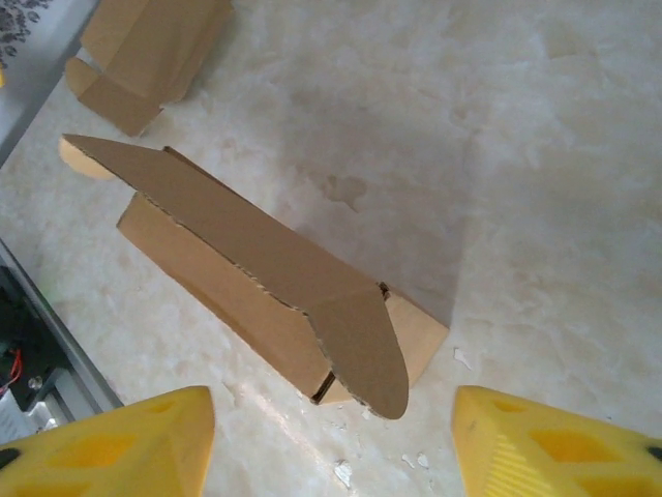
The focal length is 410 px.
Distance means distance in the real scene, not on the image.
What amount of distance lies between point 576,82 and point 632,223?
111 millimetres

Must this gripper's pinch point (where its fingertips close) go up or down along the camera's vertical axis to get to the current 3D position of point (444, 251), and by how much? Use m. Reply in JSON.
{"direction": "up", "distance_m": 0.037}

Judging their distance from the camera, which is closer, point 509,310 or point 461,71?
point 509,310

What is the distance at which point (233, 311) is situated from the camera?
0.173 m

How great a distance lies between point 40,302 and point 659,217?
0.591m

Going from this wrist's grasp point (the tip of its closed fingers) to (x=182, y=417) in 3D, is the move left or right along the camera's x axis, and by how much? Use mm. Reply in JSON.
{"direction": "left", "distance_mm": 28}

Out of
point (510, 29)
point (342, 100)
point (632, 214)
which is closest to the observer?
point (632, 214)

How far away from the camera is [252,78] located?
1.397 feet

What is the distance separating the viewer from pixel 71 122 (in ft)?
1.791

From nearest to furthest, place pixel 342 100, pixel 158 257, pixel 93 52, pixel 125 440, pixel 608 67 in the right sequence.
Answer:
1. pixel 125 440
2. pixel 158 257
3. pixel 608 67
4. pixel 342 100
5. pixel 93 52

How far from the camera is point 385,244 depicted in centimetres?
31.7

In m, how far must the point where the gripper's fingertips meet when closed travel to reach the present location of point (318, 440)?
0.229

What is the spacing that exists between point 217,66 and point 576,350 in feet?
1.438

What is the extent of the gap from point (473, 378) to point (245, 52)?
0.396 m

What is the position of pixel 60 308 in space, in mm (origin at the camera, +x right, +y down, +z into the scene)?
(-304, 62, 452)

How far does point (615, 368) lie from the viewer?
23.8 centimetres

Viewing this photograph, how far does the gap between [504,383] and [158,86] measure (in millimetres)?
479

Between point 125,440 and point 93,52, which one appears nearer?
point 125,440

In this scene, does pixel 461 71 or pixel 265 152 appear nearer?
pixel 461 71

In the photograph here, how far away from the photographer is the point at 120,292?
42.1 centimetres

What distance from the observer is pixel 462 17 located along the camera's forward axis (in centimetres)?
34.3

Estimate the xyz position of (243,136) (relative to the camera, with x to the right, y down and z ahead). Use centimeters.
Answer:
(-8.8, -11.7, 40.9)

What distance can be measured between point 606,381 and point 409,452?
12.9 centimetres

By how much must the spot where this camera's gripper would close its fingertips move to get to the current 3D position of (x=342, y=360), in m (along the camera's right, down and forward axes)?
(0.003, -0.006, 0.018)

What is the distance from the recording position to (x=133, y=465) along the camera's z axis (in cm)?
6.0

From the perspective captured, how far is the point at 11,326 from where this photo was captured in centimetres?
43.8

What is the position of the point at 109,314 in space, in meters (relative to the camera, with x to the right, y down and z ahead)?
(-0.230, 0.064, 0.419)
